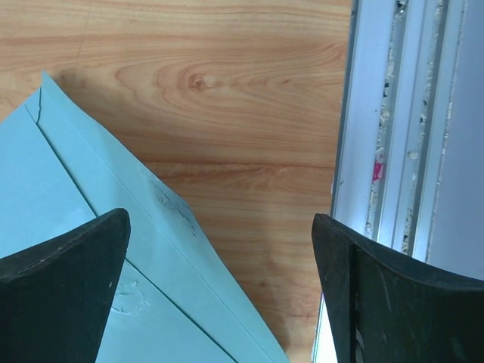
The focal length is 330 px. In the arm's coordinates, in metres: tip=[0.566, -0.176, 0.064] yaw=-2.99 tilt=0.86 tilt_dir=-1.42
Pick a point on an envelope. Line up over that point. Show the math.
Envelope: at (49, 173)
Going straight down, the gripper lands at: (223, 209)
Gap right in the image ~ -0.104 m
Gap up in the image ~ 0.023 m
Image right, in the arm's axes = (cos(yaw), sin(yaw)) = (cos(-2.99), sin(-2.99)) = (-0.989, -0.151)
Image up, in the arm's axes = (-sin(yaw), cos(yaw)) = (0.151, -0.989)
Move = gap right * image right + gap up * image up = -0.104 * (-0.989, -0.151) + 0.023 * (0.151, -0.989) = (0.106, -0.007) m
Target = tip + move = (0.566, -0.176) + (0.106, -0.007) = (0.672, -0.183) m
Distance to move = sqrt(0.106**2 + (-0.007)**2) = 0.106 m
Lined up to begin with (within 0.02 m)? 0.106 >= 0.02, so no
